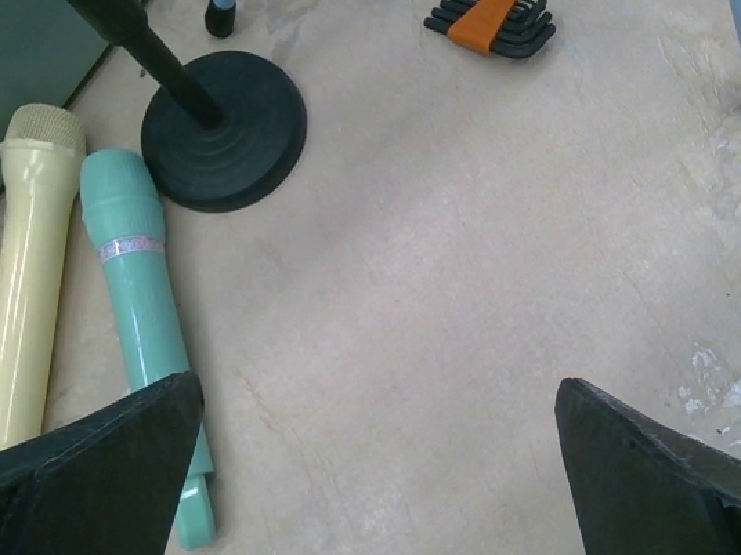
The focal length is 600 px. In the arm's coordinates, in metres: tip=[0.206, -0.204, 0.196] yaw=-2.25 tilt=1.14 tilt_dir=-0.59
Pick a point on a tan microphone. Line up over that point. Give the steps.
Tan microphone: pixel (28, 287)
Where the gripper would land: (455, 429)
Offset right in the image ≈ -0.250 m
Offset up in the image ≈ 0.081 m
Image right, in the arm's axes = (cos(yaw), sin(yaw)) = (cos(-2.25), sin(-2.25)) = (-0.628, -0.778)
Image up, in the arm's axes = (-sin(yaw), cos(yaw)) = (0.778, -0.628)
Move = offset right * image right + offset up * image up = -0.250 * (-0.628, -0.778) + 0.081 * (0.778, -0.628) = (0.220, 0.144) m
Goal = tip + move = (0.206, -0.204) + (0.220, 0.144) = (0.426, -0.060) m
Length of the move = sqrt(0.220^2 + 0.144^2) = 0.263 m
Lined up before the move (within 0.02 m)? 0.263 >= 0.02, so no
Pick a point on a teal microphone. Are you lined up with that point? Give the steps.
Teal microphone: pixel (138, 314)
Where the gripper would land: (455, 429)
Offset right in the image ≈ -0.173 m
Offset up in the image ≈ 0.062 m
Image right, in the arm's axes = (cos(yaw), sin(yaw)) = (cos(-2.25), sin(-2.25)) = (-0.628, -0.778)
Image up, in the arm's axes = (-sin(yaw), cos(yaw)) = (0.778, -0.628)
Move = offset right * image right + offset up * image up = -0.173 * (-0.628, -0.778) + 0.062 * (0.778, -0.628) = (0.157, 0.096) m
Goal = tip + move = (0.206, -0.204) + (0.157, 0.096) = (0.363, -0.108) m
Length of the move = sqrt(0.157^2 + 0.096^2) = 0.184 m
Lined up (within 0.02 m)? 0.184 >= 0.02, so no
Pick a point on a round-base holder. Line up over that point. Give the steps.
Round-base holder: pixel (224, 126)
Where the gripper would land: (455, 429)
Offset right in the image ≈ -0.138 m
Offset up in the image ≈ 0.183 m
Image right, in the arm's axes = (cos(yaw), sin(yaw)) = (cos(-2.25), sin(-2.25)) = (-0.628, -0.778)
Image up, in the arm's axes = (-sin(yaw), cos(yaw)) = (0.778, -0.628)
Move = offset right * image right + offset up * image up = -0.138 * (-0.628, -0.778) + 0.183 * (0.778, -0.628) = (0.229, -0.008) m
Goal = tip + move = (0.206, -0.204) + (0.229, -0.008) = (0.435, -0.212) m
Length of the move = sqrt(0.229^2 + (-0.008)^2) = 0.229 m
Lined up before the move (within 0.02 m)? 0.229 >= 0.02, so no
